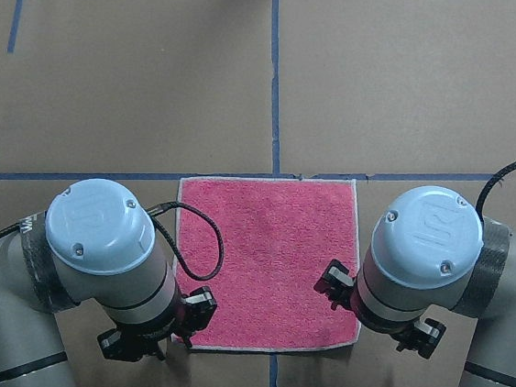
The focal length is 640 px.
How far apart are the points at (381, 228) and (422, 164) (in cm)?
44.0
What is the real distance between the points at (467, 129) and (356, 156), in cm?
17.1
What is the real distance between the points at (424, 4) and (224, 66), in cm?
33.3
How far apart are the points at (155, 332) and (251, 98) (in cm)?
43.1
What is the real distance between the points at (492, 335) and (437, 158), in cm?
46.0
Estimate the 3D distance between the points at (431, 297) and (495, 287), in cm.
5.0
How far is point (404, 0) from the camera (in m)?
1.016
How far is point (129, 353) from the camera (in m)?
0.727
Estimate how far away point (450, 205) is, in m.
0.476
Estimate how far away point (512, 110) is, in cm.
93.8
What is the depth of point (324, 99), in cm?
94.4
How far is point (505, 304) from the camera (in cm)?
48.8
